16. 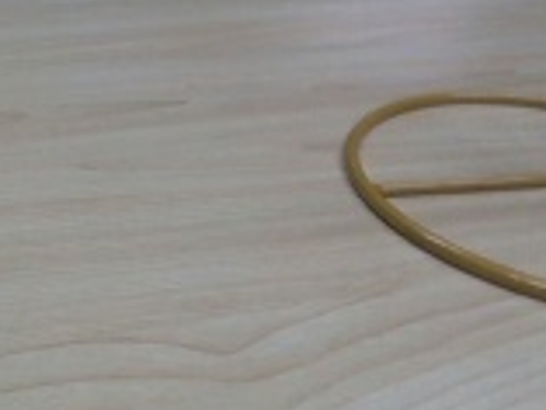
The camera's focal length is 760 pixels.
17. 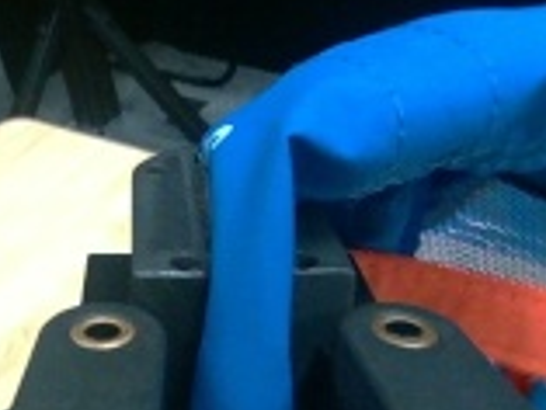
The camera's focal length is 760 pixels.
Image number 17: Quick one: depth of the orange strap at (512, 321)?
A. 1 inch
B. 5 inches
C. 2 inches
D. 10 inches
B
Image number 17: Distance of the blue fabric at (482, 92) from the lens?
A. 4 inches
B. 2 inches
A
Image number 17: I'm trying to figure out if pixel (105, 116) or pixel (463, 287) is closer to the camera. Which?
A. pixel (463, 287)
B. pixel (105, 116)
A
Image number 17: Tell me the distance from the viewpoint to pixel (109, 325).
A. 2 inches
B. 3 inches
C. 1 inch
B
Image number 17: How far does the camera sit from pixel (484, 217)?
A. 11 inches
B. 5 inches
B
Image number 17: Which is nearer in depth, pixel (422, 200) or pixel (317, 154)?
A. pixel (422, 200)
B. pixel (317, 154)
B
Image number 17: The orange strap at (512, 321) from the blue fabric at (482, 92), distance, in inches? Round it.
2 inches
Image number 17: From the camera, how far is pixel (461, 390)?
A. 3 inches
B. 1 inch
A
